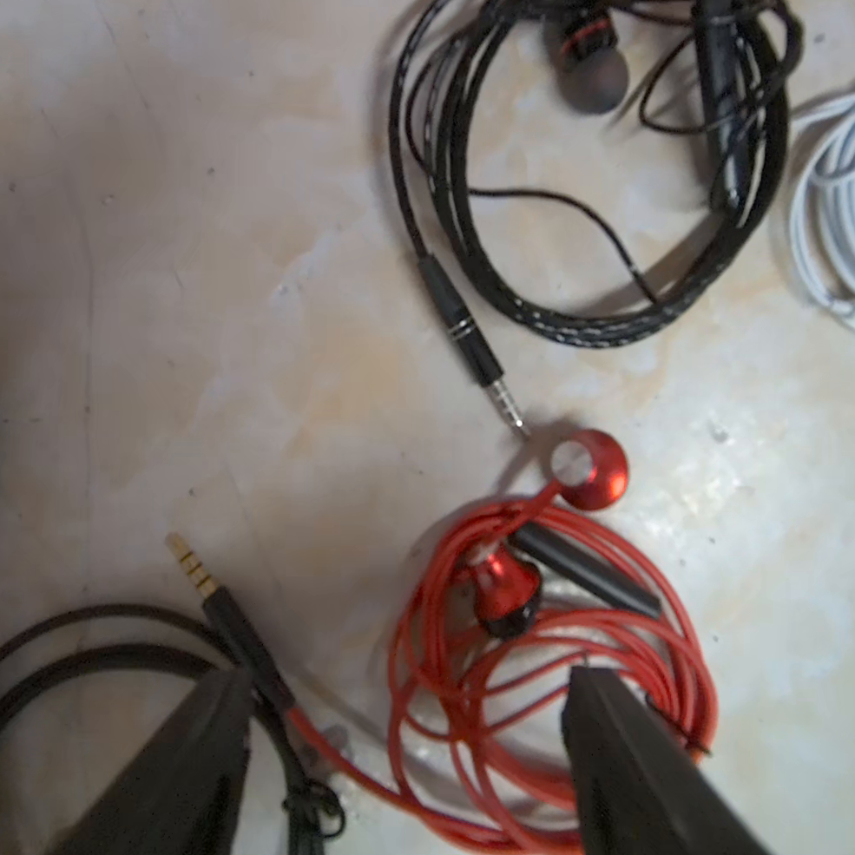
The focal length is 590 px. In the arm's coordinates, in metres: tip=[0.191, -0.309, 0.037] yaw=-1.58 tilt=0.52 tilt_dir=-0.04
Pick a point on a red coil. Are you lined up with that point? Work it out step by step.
Red coil: at (546, 667)
Going straight down, the gripper lands at: (403, 630)
Gap right in the image ≈ 0.030 m
Gap up in the image ≈ -0.008 m
Image right, in the arm's axes = (cos(yaw), sin(yaw)) = (cos(-1.58), sin(-1.58)) = (-0.009, -1.000)
Image up, in the arm's axes = (-sin(yaw), cos(yaw)) = (1.000, -0.009)
Move = gap right × image right + gap up × image up = 0.030 × (-0.009, -1.000) + (-0.008) × (1.000, -0.009) = (-0.008, -0.030) m
Target = tip + move = (0.191, -0.309) + (-0.008, -0.030) = (0.183, -0.339) m
Distance to move = √((-0.008)² + (-0.030)²) = 0.031 m
Lined up (within 0.02 m)? 0.031 ≥ 0.02, so no
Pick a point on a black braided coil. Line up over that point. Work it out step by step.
Black braided coil: at (589, 151)
Going straight down, the gripper lands at: (403, 630)
Gap right in the image ≈ 0.041 m
Gap up in the image ≈ 0.095 m
Image right, in the arm's axes = (cos(yaw), sin(yaw)) = (cos(-1.58), sin(-1.58)) = (-0.009, -1.000)
Image up, in the arm's axes = (-sin(yaw), cos(yaw)) = (1.000, -0.009)
Move = gap right × image right + gap up × image up = 0.041 × (-0.009, -1.000) + 0.095 × (1.000, -0.009) = (0.095, -0.042) m
Target = tip + move = (0.191, -0.309) + (0.095, -0.042) = (0.286, -0.351) m
Distance to move = √(0.095² + (-0.042)²) = 0.104 m
Lined up already (within 0.02 m)? 0.104 ≥ 0.02, so no
